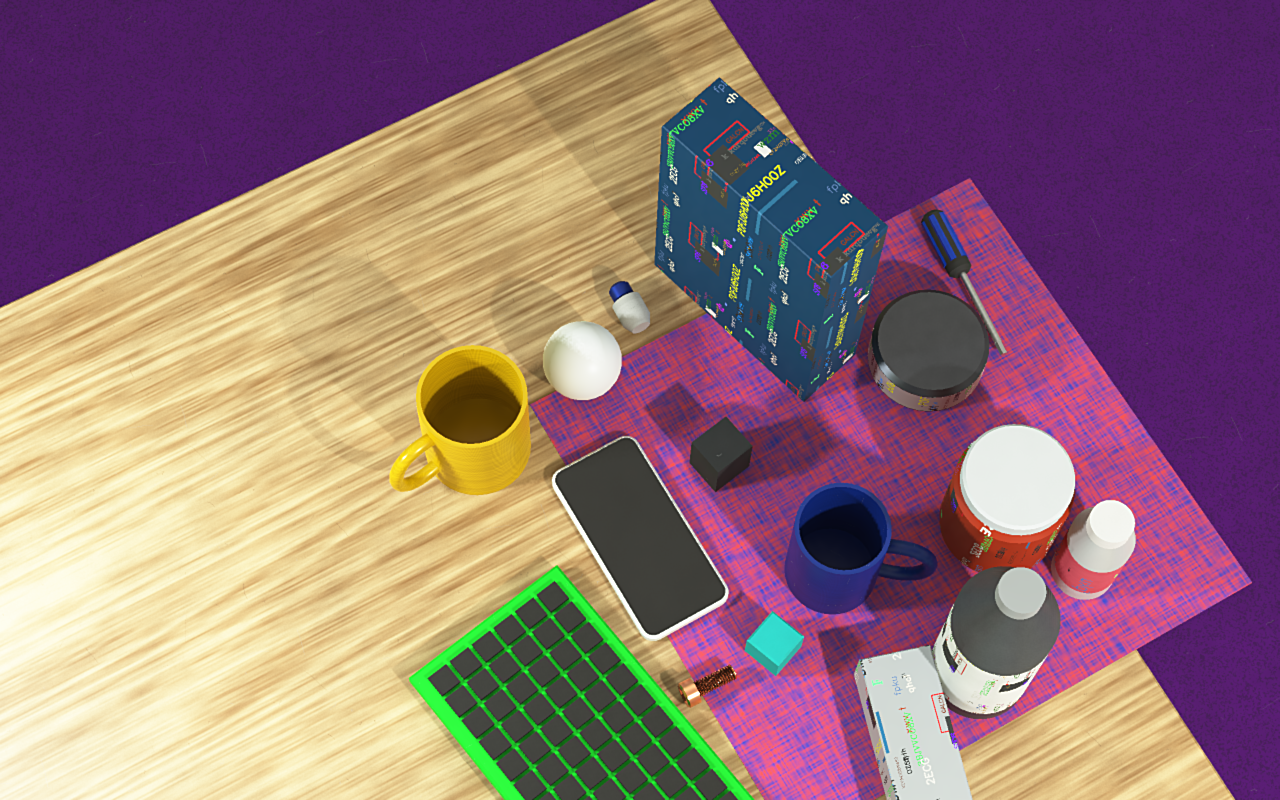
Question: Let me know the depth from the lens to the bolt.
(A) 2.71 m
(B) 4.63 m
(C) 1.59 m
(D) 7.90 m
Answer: (C)

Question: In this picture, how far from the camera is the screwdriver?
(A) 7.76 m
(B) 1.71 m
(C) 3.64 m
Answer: (B)

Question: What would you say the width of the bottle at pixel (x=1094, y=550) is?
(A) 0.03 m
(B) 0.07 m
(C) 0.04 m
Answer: (C)

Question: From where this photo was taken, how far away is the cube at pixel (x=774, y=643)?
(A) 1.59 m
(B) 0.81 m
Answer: (A)

